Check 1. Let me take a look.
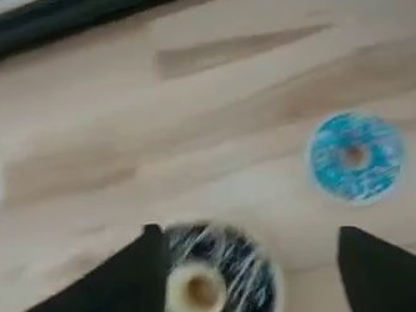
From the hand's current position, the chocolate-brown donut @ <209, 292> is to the left.
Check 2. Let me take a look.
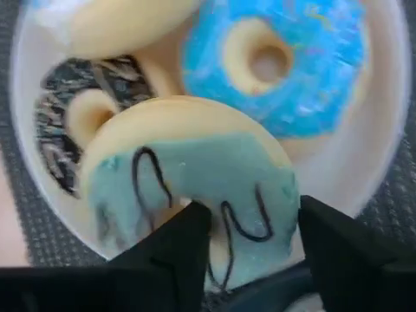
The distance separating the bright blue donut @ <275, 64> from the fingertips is 6 centimeters.
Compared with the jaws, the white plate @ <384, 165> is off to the right.
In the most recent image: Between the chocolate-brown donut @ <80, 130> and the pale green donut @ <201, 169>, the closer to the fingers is the pale green donut.
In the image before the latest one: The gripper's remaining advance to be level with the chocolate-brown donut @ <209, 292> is 7 centimeters.
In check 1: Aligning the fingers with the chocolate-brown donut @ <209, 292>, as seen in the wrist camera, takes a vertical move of 7 centimeters down.
